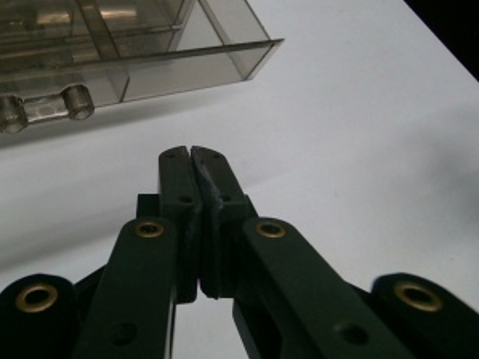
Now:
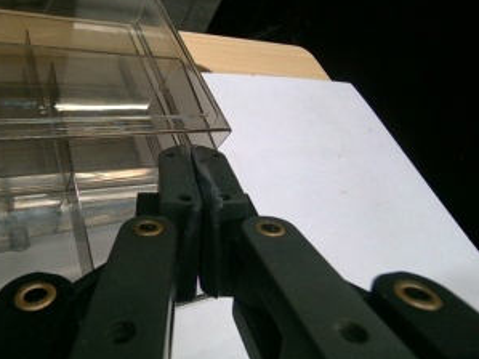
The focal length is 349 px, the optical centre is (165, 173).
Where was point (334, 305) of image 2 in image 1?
on the gripper
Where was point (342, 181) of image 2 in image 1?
[345, 33]
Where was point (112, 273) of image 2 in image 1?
on the gripper
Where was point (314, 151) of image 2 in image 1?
[315, 7]
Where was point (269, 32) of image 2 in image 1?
out of view
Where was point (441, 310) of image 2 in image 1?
on the gripper
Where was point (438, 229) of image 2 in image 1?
[445, 73]
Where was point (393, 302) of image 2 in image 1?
on the gripper
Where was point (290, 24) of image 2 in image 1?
out of view
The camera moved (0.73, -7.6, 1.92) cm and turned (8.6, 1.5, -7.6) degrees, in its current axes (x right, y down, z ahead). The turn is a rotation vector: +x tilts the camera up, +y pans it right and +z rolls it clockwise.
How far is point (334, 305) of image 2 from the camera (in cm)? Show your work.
Match in image 1: it moves with the camera, so can't triangulate
Estimated depth: about 5.5 cm
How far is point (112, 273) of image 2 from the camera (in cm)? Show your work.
Match in image 1: it moves with the camera, so can't triangulate
Estimated depth: about 6.3 cm
